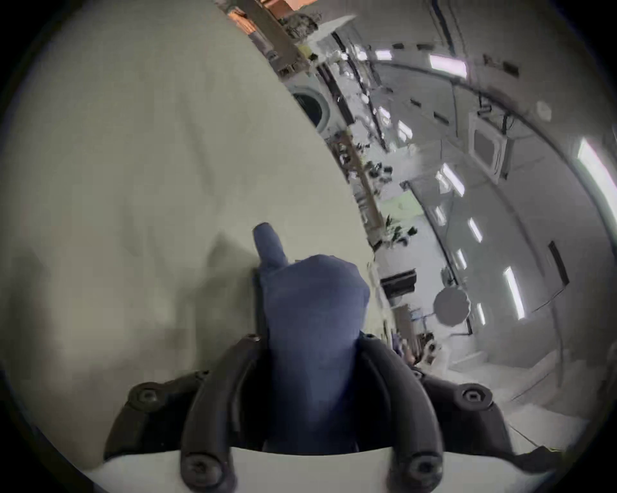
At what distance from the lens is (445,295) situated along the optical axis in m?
2.84

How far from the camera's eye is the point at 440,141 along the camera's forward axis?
16.591 feet

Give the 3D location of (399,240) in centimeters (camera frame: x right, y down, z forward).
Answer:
(211.6, -15.2, 395.1)

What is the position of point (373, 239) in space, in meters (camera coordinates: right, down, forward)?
(1.637, -0.195, 4.415)

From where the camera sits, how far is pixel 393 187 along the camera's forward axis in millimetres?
6758

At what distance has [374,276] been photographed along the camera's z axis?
77.5cm

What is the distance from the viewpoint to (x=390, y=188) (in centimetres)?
675.1

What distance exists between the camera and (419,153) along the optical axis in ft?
18.36

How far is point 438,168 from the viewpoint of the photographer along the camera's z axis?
5.89 m

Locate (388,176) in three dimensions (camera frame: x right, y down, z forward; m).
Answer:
(3.082, -2.719, 6.276)

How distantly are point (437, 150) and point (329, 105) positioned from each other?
692.6 centimetres

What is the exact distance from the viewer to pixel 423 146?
18.018 ft

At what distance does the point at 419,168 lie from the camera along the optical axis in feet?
19.84

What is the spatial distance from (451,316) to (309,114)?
373.5 cm
